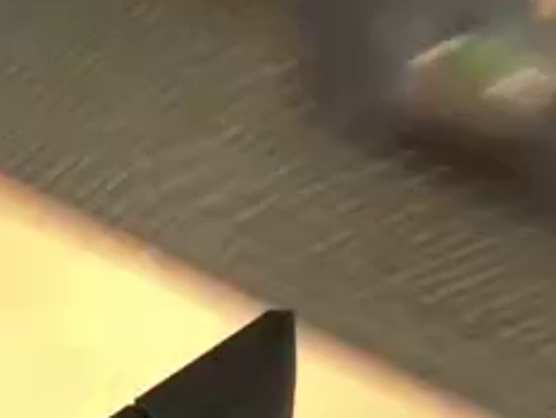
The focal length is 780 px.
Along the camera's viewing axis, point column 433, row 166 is 21.7 centimetres out.
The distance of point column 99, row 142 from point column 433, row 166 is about 9.4 centimetres.
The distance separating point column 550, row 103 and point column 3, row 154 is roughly 15.5 centimetres.
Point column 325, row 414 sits 18.7 centimetres from the camera.
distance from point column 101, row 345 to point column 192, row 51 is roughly 9.0 centimetres
